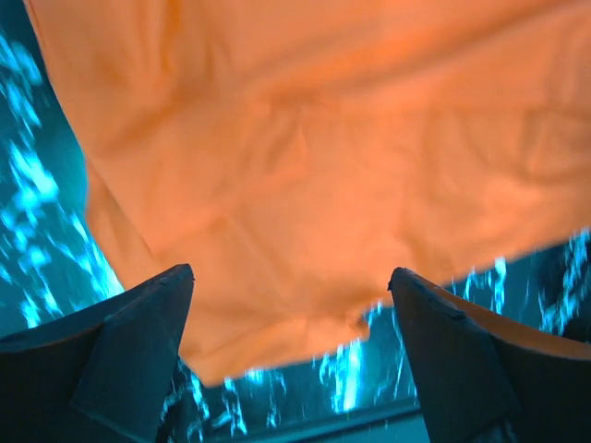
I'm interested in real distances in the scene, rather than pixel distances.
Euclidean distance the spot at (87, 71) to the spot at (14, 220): 4.9 in
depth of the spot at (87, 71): 9.2 in
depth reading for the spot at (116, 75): 9.3 in
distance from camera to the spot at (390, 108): 12.4 in
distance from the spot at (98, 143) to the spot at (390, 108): 9.2 in
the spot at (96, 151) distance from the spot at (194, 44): 3.9 in
